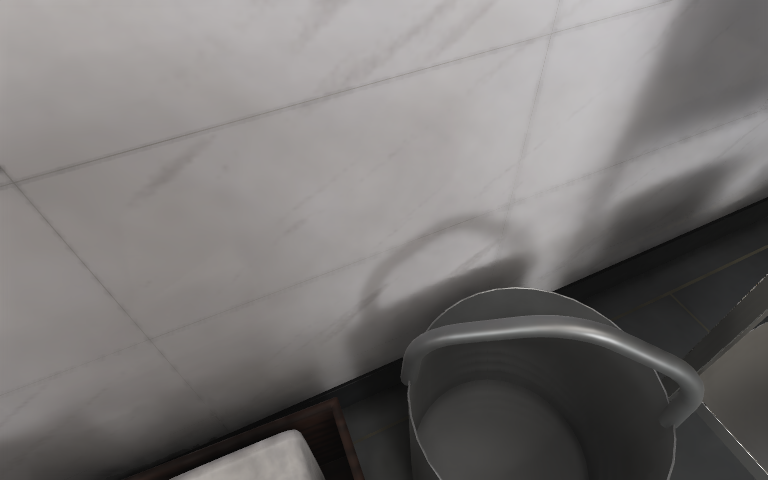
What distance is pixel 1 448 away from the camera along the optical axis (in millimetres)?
692

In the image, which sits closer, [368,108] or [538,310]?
[368,108]

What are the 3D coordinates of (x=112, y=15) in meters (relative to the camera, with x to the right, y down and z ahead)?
(-0.216, -0.178, 0.373)

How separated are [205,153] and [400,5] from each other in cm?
25.0

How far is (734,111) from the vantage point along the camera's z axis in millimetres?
909

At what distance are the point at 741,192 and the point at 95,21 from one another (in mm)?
1450

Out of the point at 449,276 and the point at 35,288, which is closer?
the point at 35,288

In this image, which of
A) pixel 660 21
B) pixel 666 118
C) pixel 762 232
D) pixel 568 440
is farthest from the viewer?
pixel 762 232

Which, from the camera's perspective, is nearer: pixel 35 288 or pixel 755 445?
pixel 35 288

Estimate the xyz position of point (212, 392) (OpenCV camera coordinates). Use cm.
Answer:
(-30.3, 26.9, 82.8)

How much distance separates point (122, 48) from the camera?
39.2cm

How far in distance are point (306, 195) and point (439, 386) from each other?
2.136 feet

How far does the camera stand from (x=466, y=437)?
3.454ft

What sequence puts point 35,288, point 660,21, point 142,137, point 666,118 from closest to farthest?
1. point 142,137
2. point 35,288
3. point 660,21
4. point 666,118

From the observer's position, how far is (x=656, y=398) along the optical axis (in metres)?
0.746

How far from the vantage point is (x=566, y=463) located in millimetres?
1011

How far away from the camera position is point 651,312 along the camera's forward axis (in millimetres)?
1245

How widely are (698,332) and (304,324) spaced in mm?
1029

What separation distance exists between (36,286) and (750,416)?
108.1 cm

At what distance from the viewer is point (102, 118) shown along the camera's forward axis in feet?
1.393

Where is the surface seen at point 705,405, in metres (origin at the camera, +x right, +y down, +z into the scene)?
(0.561, 0.289, 0.818)

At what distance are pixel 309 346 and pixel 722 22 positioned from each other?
33.11 inches

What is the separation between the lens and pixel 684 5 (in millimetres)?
641
